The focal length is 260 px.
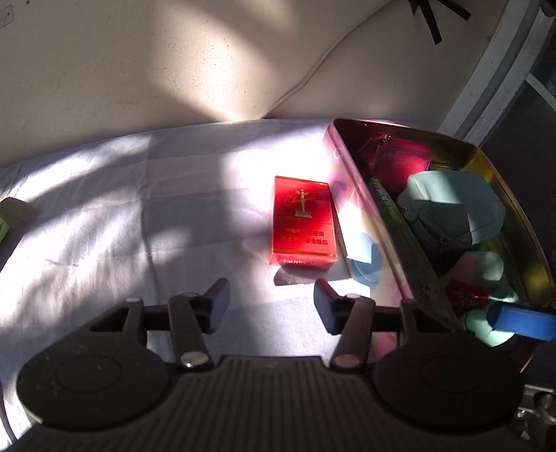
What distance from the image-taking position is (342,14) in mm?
235

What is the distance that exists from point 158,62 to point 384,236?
291 millimetres

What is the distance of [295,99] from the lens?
0.342 m

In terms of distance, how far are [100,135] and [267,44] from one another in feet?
0.803

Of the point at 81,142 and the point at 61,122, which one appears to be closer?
the point at 61,122

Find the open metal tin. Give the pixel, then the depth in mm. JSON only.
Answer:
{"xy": [354, 216], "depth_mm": 212}

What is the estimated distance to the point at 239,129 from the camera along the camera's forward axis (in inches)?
12.82

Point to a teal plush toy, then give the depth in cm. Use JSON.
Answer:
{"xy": [487, 271], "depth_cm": 15.5}

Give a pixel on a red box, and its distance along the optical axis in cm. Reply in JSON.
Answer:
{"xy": [302, 223], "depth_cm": 22.3}

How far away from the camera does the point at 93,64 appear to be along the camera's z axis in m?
0.198

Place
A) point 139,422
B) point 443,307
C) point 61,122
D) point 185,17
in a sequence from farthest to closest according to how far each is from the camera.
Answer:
point 61,122 → point 185,17 → point 443,307 → point 139,422

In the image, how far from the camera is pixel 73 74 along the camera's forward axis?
0.195 m

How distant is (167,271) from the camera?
20.0 cm

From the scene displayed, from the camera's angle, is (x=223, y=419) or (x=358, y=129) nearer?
(x=223, y=419)

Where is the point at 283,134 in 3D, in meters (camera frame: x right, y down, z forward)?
(0.016, -0.119, 0.334)

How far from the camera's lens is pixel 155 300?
0.602ft

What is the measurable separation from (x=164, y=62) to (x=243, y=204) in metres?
0.192

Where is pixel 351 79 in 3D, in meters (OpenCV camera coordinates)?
(0.120, -0.214, 0.330)

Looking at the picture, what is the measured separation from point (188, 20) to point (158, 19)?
0.033m

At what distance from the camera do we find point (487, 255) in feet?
0.514
